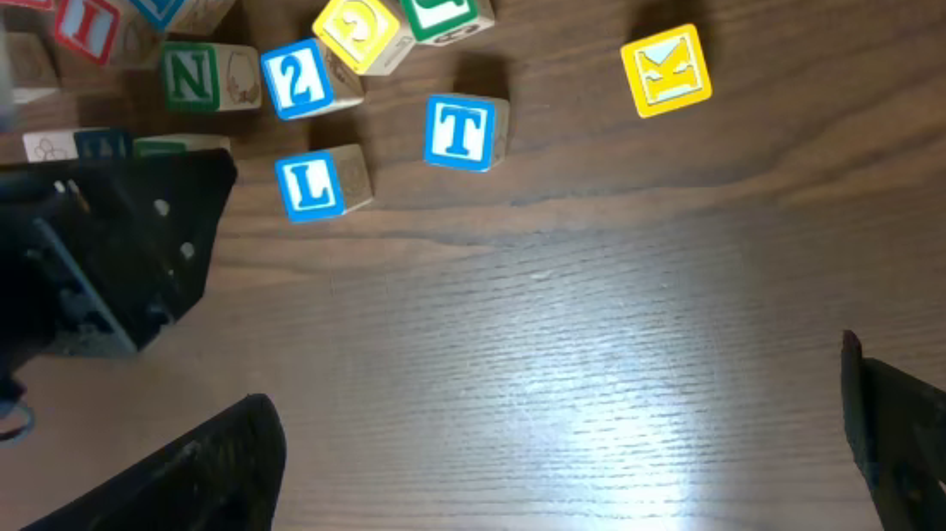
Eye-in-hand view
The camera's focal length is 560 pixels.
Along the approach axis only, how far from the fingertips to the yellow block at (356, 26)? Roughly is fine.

It's 0.18 metres.

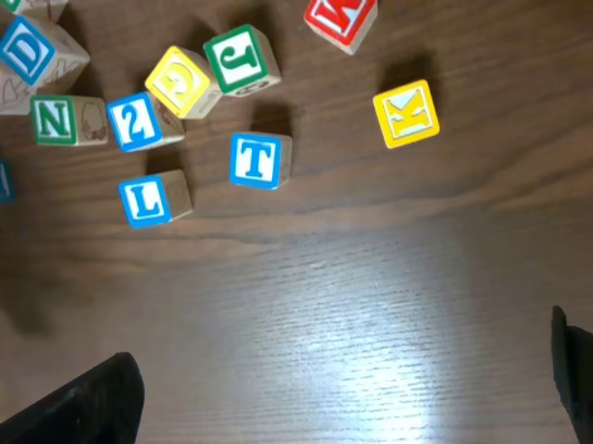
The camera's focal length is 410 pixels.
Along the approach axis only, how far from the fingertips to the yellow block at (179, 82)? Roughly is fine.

It's 0.18 metres.

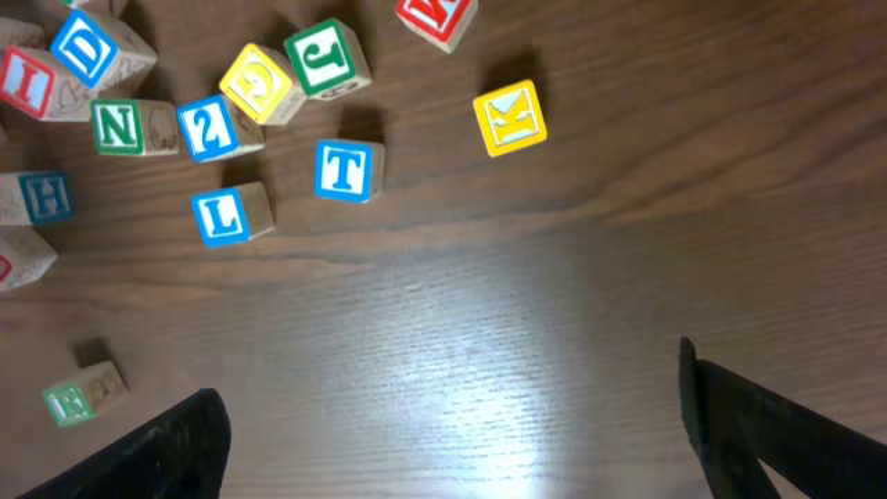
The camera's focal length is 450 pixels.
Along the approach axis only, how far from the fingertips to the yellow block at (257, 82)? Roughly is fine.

It's 0.17 metres.

